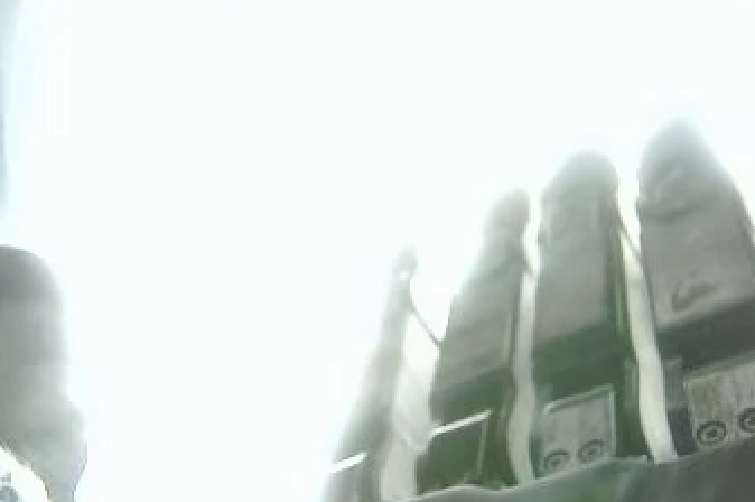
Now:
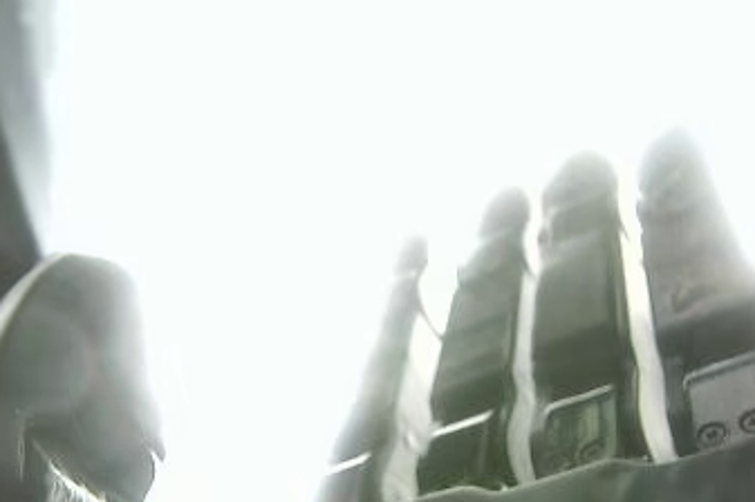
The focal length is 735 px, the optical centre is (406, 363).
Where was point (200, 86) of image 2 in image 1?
[163, 130]
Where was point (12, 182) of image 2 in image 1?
out of view
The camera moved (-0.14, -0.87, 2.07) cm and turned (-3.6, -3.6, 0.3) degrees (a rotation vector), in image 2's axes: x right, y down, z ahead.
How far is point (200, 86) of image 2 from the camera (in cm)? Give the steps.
Match in image 1: (163, 130)
Lens distortion: small
Without the rotation = (163, 130) rotated by (3.6, 3.6, -0.3) degrees = (207, 84)
Shift in x = 207 - 200 = 7 px, too small to triangulate
Estimated depth ≈ 44.4 cm
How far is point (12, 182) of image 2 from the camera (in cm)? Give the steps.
Match in image 1: out of view, so can't triangulate
Estimated depth ≈ 56.0 cm
